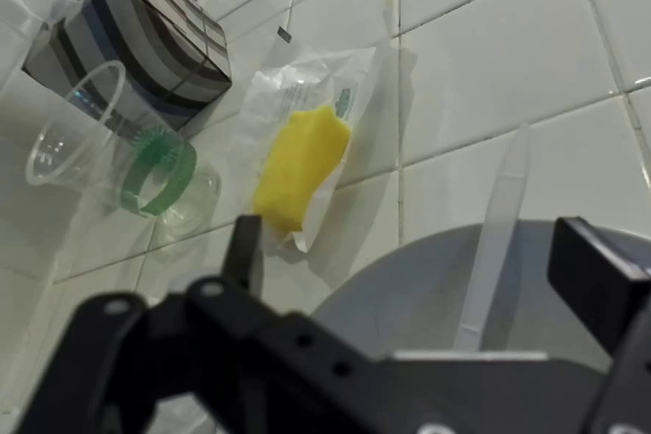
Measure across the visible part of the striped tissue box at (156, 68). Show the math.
True size ≈ 12.7 cm
Edge pixels: (80, 7), (204, 106)
Size in pixels = √((204 − 80)² + (106 − 7)²) = 159 px
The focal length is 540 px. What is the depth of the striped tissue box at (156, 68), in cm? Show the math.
Distance from the camera = focal length × true size ÷ size in pixels = 540 × 12.7 ÷ 159 = 43.1 cm
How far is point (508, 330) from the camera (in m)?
0.210
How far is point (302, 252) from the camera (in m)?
0.319
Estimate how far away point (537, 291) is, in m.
0.208
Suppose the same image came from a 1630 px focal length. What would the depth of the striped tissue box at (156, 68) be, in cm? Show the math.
Distance from the camera = focal length × true size ÷ size in pixels = 1630 × 12.7 ÷ 159 = 130.2 cm
